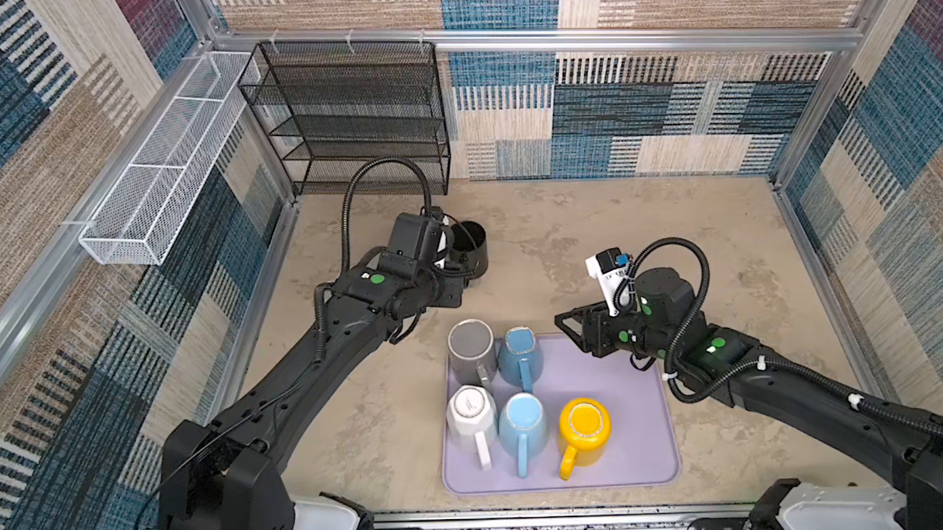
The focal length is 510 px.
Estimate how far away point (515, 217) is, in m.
1.170
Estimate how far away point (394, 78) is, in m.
1.044
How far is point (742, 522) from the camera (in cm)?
76.8
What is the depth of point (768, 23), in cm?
97.3
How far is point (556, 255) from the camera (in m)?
1.099
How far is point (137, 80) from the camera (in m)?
0.784
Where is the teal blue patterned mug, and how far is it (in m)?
(520, 360), 0.848 m
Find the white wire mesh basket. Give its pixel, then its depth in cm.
(156, 189), 95.8 cm
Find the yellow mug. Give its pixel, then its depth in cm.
(586, 424), 77.1 cm
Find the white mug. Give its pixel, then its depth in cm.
(471, 417), 76.9 cm
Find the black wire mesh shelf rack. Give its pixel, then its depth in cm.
(343, 117), 112.2 cm
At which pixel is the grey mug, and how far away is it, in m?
(470, 344), 0.846 m
